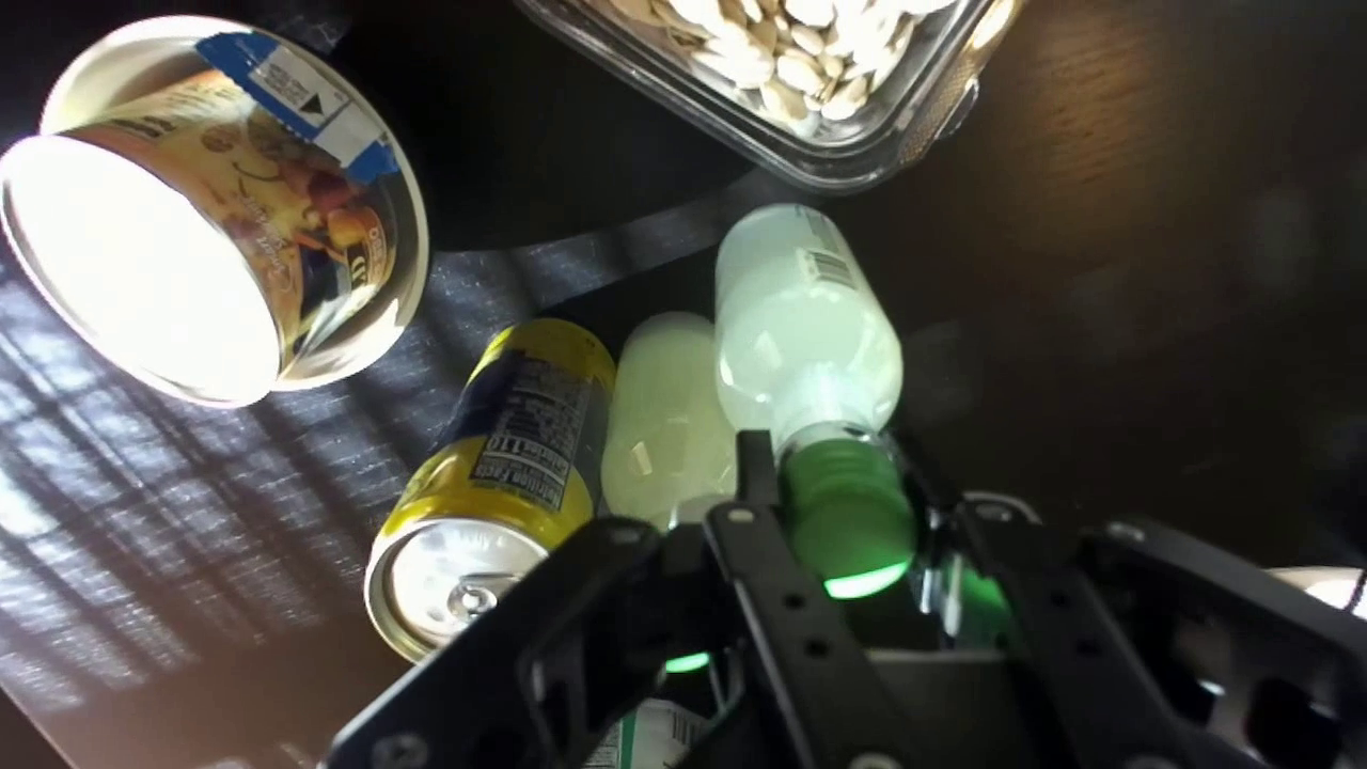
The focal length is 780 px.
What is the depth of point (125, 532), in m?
0.372
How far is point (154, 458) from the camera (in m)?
0.355
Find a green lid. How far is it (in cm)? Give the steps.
Pixel: (851, 524)
Edges: (840, 439), (857, 575)
Size in pixels = √((857 - 840)² + (575 - 439)²) = 137 px
Physical size ≈ 2.6 cm
Depth = focal length · physical size / size in pixels = 780 · 2.6 / 137 = 14.8 cm
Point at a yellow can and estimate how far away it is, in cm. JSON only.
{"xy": [500, 498], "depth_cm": 20.2}
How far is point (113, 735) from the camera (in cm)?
42.7
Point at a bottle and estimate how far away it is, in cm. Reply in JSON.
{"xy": [808, 348], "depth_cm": 18.7}
